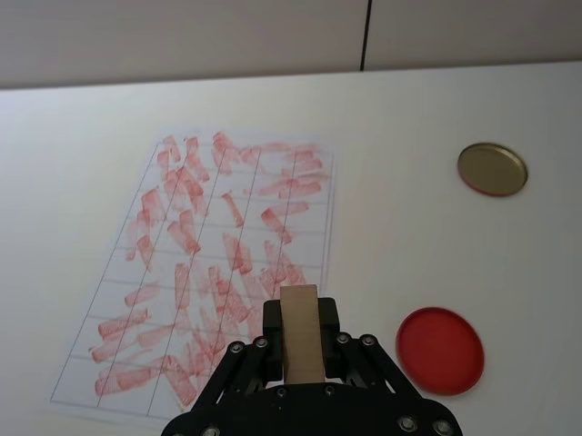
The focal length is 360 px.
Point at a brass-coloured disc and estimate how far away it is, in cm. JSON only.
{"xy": [491, 168], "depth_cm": 35.9}
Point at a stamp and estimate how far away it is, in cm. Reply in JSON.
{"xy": [299, 334], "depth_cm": 15.4}
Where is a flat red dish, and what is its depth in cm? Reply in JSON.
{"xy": [441, 349], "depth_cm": 27.5}
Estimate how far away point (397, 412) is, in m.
0.11
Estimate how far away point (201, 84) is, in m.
0.45
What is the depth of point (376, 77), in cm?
43.9
